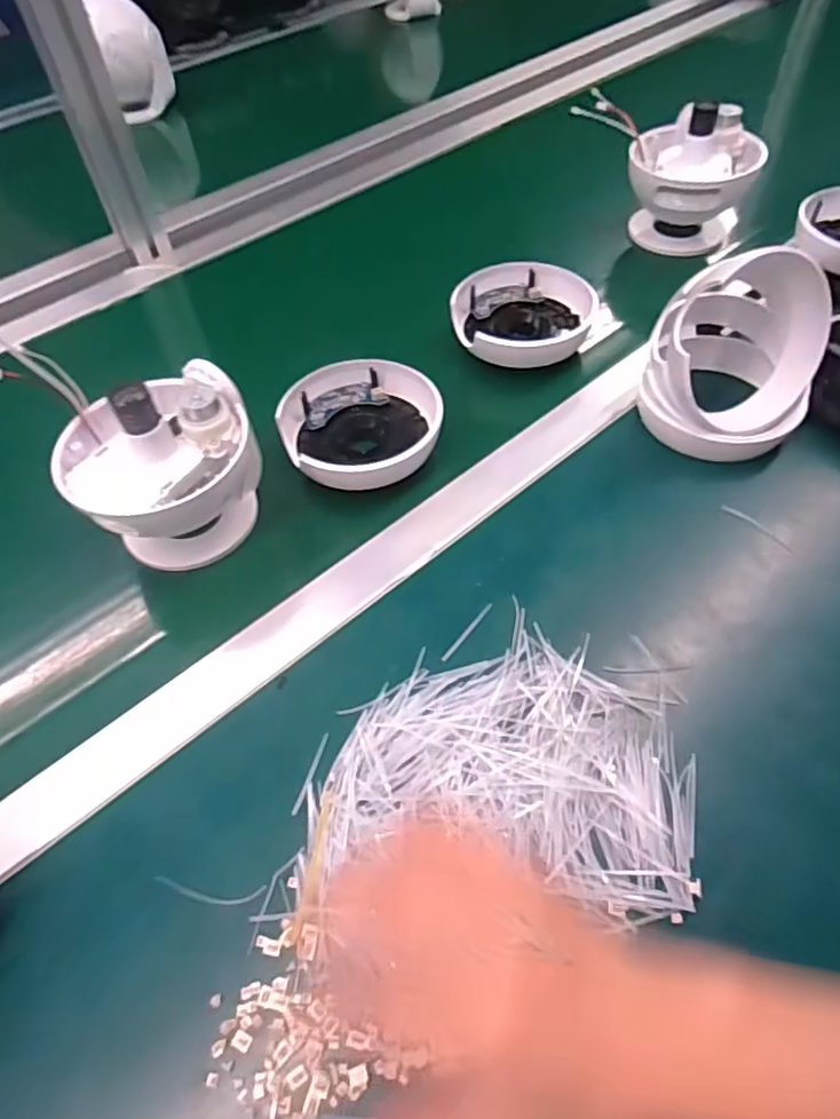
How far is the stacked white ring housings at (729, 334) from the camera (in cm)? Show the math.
Endpoints: (736, 255), (734, 462)
Actual span ≈ 14.8 cm
Span in pixels = sqrt((736 - 734)^2 + (462 - 255)^2) = 207 px
Focal length ≈ 660 px
Distance from the camera = focal length * actual span / span in pixels = 660 * 14.8 / 207 = 47.2 cm
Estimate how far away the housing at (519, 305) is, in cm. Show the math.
Endpoints: (449, 313), (598, 313)
Actual span ≈ 12.7 cm
Span in pixels = 598 - 449 = 149 px
Distance from the camera = focal length * actual span / span in pixels = 660 * 12.7 / 149 = 56.3 cm
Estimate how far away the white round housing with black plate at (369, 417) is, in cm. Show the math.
Endpoints: (274, 417), (444, 417)
Actual span ≈ 12.7 cm
Span in pixels = 444 - 274 = 170 px
Distance from the camera = focal length * actual span / span in pixels = 660 * 12.7 / 170 = 49.3 cm
